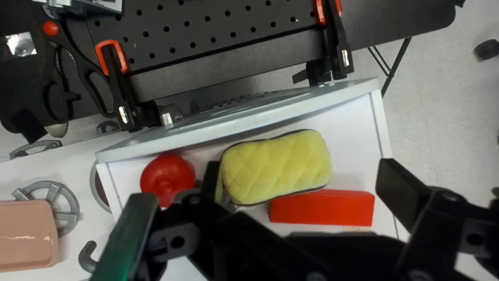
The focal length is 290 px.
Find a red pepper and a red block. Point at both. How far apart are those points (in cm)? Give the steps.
Red pepper: pixel (166, 175), depth ≈ 20.8 cm
Red block: pixel (322, 209), depth ≈ 25.3 cm
Gap in the image plane ≈ 13.0 cm
Depth gap = 25.3 - 20.8 = 4.5 cm
Distance = √(gap in the image plane² + depth gap²) = √(13.0² + 4.5²) = 13.8 cm
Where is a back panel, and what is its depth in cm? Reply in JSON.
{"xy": [241, 122], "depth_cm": 20.1}
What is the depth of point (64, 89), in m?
0.35
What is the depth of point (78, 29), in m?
0.34
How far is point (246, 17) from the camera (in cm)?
35.6
